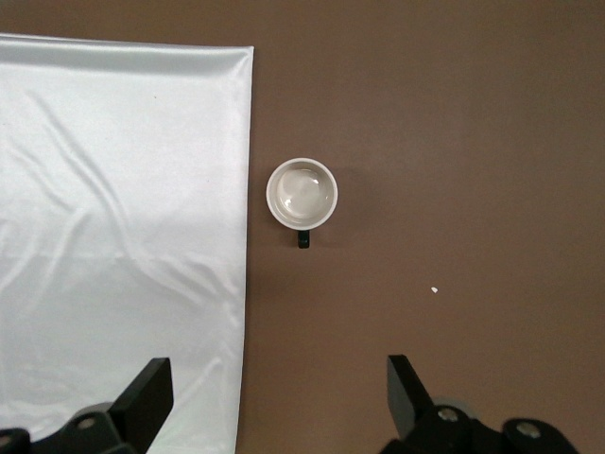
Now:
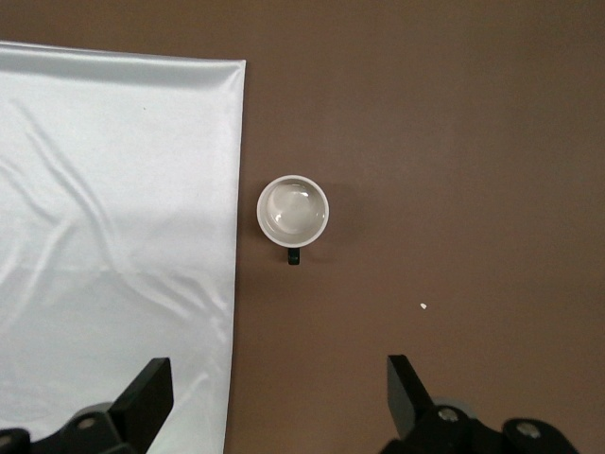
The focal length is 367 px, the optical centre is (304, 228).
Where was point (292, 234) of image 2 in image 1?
[302, 218]
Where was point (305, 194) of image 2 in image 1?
[314, 179]
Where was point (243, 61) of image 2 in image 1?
[251, 48]
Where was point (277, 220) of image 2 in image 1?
[286, 205]
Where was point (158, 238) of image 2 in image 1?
[170, 225]
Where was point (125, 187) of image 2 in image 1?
[137, 175]
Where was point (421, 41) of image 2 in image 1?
[428, 22]
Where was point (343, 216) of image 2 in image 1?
[352, 200]
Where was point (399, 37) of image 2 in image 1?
[406, 19]
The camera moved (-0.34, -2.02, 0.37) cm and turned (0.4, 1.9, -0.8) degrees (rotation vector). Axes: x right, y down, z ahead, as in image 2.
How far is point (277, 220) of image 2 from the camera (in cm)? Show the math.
In image 1: (286, 205)
Lens distortion: small
Without the rotation = (286, 205) rotated by (-0.4, -1.9, 0.8) degrees = (274, 207)
Disparity in y = 207 - 220 = -13 px
Pixels from centre = 207 - 228 = -21 px
Depth = (focal length · move down - pixels from centre · move ahead) / disparity = (367 · (-2.02) - (-21) · 0.37) / (-13) = (-741.34 - (-7.77)) / (-13) = -733.57 / (-13) = 56.4 cm
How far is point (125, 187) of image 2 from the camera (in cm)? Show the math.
In image 1: (137, 175)
Lens distortion: small
Without the rotation = (137, 175) rotated by (-0.4, -1.9, 0.8) degrees = (123, 174)
Disparity in y = 174 - 187 = -13 px
Pixels from centre = 174 - 228 = -54 px
Depth = (focal length · move down - pixels from centre · move ahead) / disparity = (367 · (-2.02) - (-54) · 0.37) / (-13) = (-741.34 - (-19.98)) / (-13) = -721.36 / (-13) = 55.5 cm
